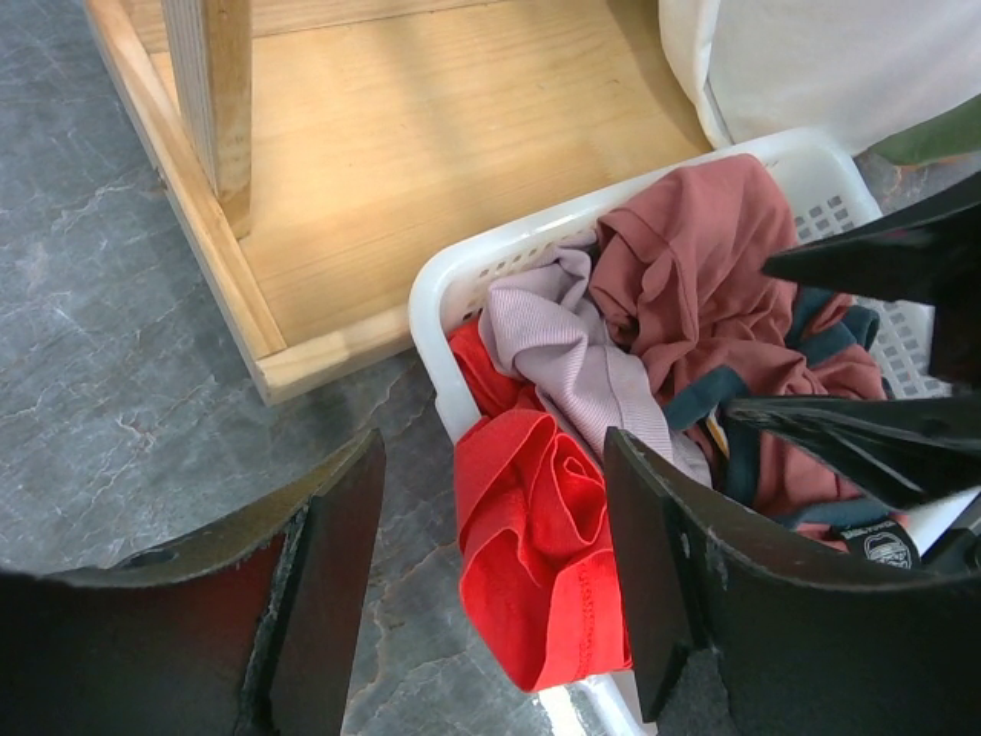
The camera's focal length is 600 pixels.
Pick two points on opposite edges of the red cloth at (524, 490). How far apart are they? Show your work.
Actual size: about 13.3 cm
Edges: (508, 377), (554, 685)
Size in the image = sqrt((554 - 508)^2 + (685 - 377)^2) = 311 px
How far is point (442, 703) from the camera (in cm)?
33.3
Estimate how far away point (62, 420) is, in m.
0.30
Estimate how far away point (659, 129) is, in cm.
49.3
